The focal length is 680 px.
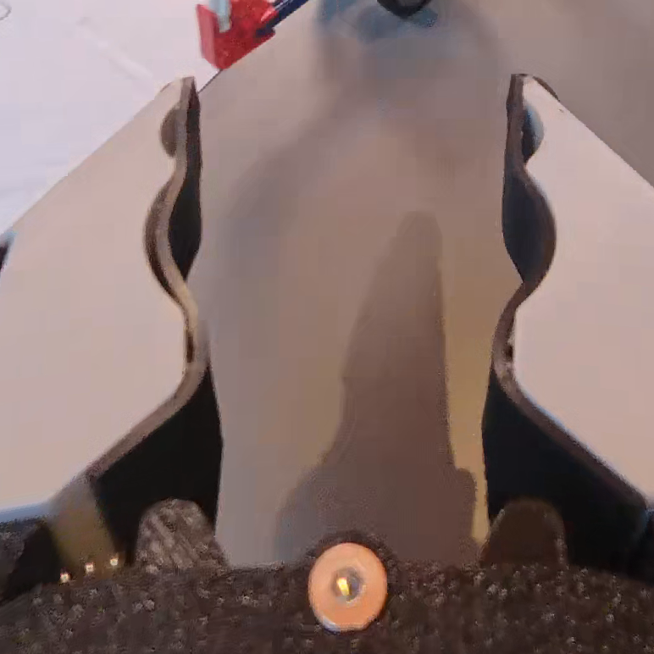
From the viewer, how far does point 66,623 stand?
0.058m

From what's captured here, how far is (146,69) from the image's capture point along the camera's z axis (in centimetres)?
20.7

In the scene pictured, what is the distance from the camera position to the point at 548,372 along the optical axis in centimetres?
7.6

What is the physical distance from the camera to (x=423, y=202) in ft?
0.643

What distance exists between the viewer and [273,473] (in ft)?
0.583

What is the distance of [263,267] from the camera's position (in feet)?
0.626

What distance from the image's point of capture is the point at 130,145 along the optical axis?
0.354ft

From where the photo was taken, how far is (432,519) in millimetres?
175

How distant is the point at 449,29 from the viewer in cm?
21.3
